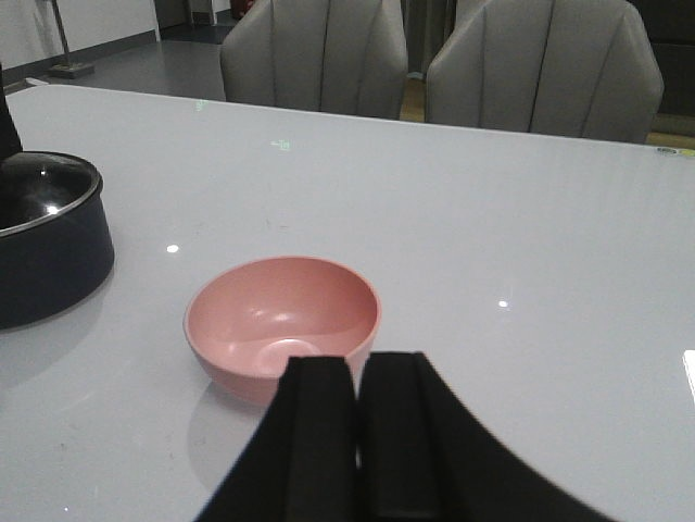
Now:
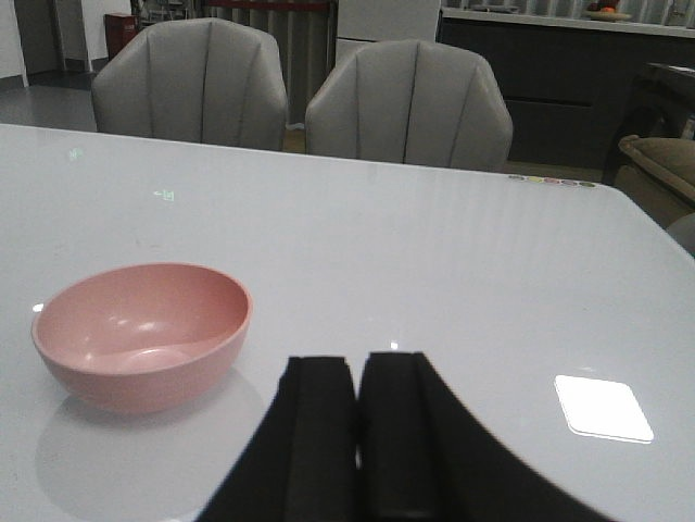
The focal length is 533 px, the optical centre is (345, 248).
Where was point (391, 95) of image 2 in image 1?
[521, 49]
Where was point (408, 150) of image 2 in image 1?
[537, 110]
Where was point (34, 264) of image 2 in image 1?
[178, 243]
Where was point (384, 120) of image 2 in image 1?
[512, 77]
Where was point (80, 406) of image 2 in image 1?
[224, 391]
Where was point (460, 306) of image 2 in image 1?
[597, 308]
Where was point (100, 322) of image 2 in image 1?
[239, 312]
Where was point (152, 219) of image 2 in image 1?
[279, 197]
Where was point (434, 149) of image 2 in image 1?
[568, 109]
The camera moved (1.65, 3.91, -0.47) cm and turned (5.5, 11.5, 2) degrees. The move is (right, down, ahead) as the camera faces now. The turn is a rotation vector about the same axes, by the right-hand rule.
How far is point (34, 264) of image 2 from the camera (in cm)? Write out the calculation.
Match in image 1: (178, 243)
Lens distortion: small
Corrected for the turn = (178, 243) rotated by (-5.5, -11.5, -2) degrees = (51, 305)
Shift in y = 305 − 264 = 41 px
Pixels from centre = 305 − 248 = 57 px
Depth = (focal length × move down − pixels from centre × move ahead) / shift = (533 × 3.91 − 57 × (-0.47)) / 41 = (2084.03 − (-26.79)) / 41 = 2110.82 / 41 = 51.5 cm
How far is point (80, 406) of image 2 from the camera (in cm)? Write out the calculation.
Match in image 1: (224, 391)
Lens distortion: small
Corrected for the turn = (224, 391) rotated by (-5.5, -11.5, -2) degrees = (105, 467)
Shift in y = 467 − 406 = 61 px
Pixels from centre = 467 − 248 = 219 px
Depth = (focal length × move down − pixels from centre × move ahead) / shift = (533 × 3.91 − 219 × (-0.47)) / 61 = (2084.03 − (-102.93)) / 61 = 2186.96 / 61 = 35.9 cm
